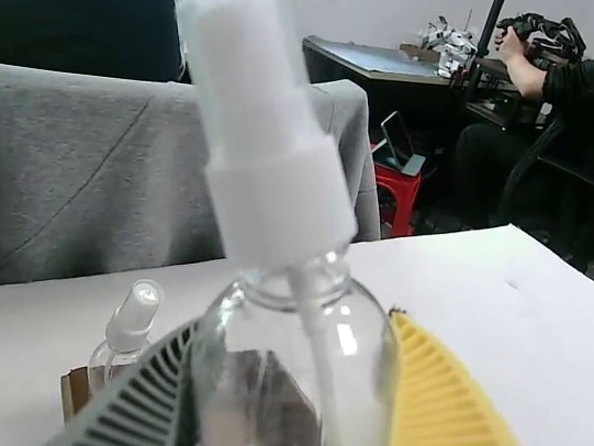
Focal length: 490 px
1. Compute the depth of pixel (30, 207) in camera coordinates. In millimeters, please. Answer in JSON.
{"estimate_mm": 495}
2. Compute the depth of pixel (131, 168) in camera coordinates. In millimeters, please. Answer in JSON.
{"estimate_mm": 508}
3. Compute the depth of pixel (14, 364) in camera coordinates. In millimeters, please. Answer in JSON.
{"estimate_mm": 406}
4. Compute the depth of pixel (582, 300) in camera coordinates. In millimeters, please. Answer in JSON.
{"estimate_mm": 610}
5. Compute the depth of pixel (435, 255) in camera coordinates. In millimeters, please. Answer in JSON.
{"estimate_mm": 661}
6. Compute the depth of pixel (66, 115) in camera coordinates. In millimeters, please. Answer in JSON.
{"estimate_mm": 451}
